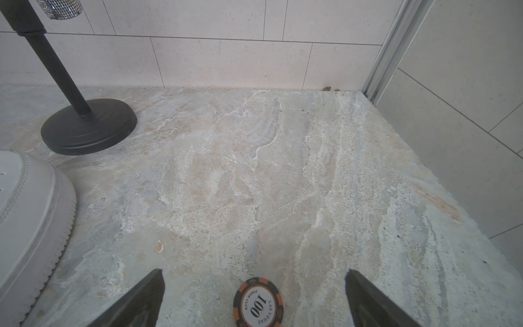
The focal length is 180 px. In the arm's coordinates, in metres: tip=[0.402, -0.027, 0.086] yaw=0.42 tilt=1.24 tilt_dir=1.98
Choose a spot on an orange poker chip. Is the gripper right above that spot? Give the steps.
Orange poker chip: pixel (257, 303)
Spot straight below the gripper: (251, 309)
Gap right in the image ≈ 0.006 m
Gap up in the image ≈ 0.005 m
Image right, in the arm's axes = (cos(yaw), sin(yaw)) = (cos(0.42), sin(0.42)) = (0.913, 0.408)
Image up, in the arm's axes = (-sin(yaw), cos(yaw)) = (-0.408, 0.913)
Move = gap right · image right + gap up · image up = 0.006 · (0.913, 0.408) + 0.005 · (-0.408, 0.913) = (0.003, 0.007) m
Target = tip + move = (0.402, -0.027) + (0.003, 0.007) = (0.405, -0.020) m
Length of the move = √(0.003² + 0.007²) = 0.008 m
Lined up (within 0.02 m)? 0.008 < 0.02, so yes
